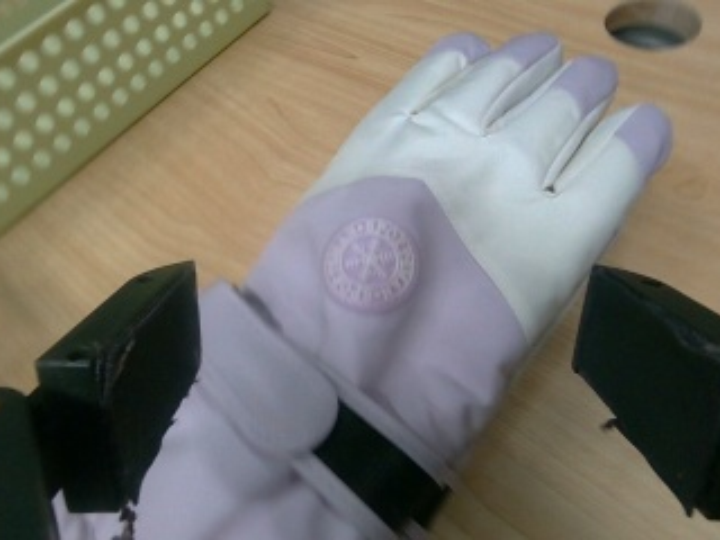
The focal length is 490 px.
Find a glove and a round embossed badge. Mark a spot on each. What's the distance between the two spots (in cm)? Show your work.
Glove: pixel (433, 250), depth ≈ 14.8 cm
Round embossed badge: pixel (370, 268), depth ≈ 14.3 cm
Gap across the image ≈ 2.0 cm
Depth gap = 14.8 − 14.3 = 0.5 cm
Straight-line distance = √(gap across the image² + depth gap²) = √(2.0² + 0.5²) = 2.1 cm
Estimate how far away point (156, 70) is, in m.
0.31
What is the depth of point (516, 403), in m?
0.19
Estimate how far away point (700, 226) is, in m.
0.21
